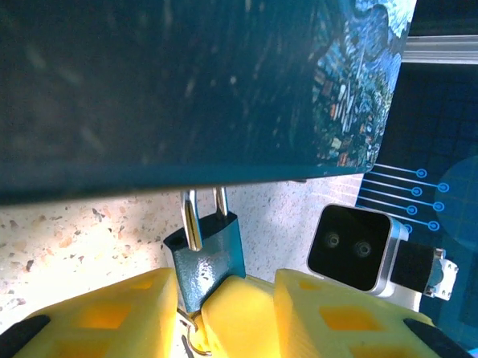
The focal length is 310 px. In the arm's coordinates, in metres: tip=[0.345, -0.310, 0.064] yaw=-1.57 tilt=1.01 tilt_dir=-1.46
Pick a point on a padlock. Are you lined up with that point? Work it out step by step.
Padlock: pixel (206, 247)
Going straight down, the gripper lands at: (210, 278)
Error right in the picture ≈ -0.001 m
Error up in the picture ≈ 0.012 m
Picture right, in the arm's axes = (cos(yaw), sin(yaw)) = (cos(-1.57), sin(-1.57)) = (0.001, -1.000)
Picture up, in the arm's axes = (-sin(yaw), cos(yaw)) = (1.000, 0.001)
Move = error right · picture right + error up · picture up = -0.001 · (0.001, -1.000) + 0.012 · (1.000, 0.001) = (0.012, 0.001) m
Goal = tip + move = (0.345, -0.310) + (0.012, 0.001) = (0.357, -0.309) m
Distance to move = √(0.012² + 0.001²) = 0.012 m
Lined up (within 0.02 m)? 0.012 < 0.02, so yes
